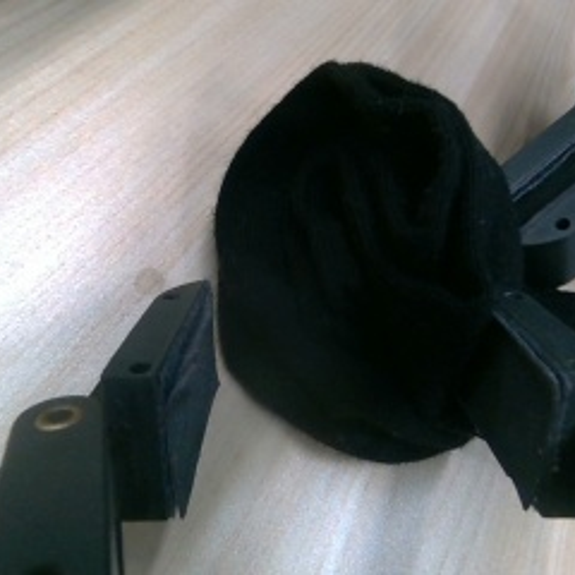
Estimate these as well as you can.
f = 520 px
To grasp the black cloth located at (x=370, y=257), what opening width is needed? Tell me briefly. 5.1 cm wide.
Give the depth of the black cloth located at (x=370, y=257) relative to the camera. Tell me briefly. 8.4 cm, roughly.
